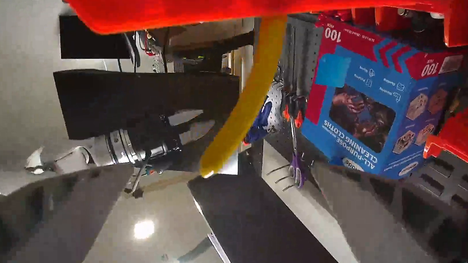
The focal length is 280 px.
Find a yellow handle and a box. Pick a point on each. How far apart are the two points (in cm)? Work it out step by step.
Yellow handle: at (224, 145), depth ~ 10.3 cm
Box: at (379, 93), depth ~ 38.1 cm
Offset in the image plane ~ 22.3 cm
Depth offset = 38.1 - 10.3 = 27.8 cm
Total distance = sqrt(offset in the image plane**2 + depth offset**2) = sqrt(22.3**2 + 27.8**2) = 35.6 cm
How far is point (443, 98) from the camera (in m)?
0.39
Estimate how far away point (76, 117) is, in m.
0.95
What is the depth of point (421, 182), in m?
0.54
